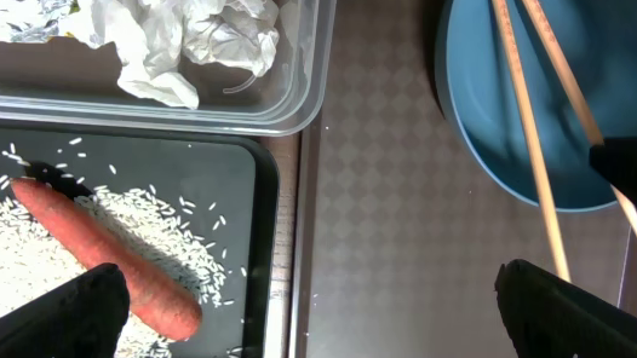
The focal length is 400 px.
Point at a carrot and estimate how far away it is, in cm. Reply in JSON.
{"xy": [165, 306], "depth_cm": 22.5}
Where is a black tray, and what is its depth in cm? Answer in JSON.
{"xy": [207, 167], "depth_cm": 24.7}
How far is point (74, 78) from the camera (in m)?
0.226
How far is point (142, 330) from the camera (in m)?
0.250
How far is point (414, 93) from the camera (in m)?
0.271
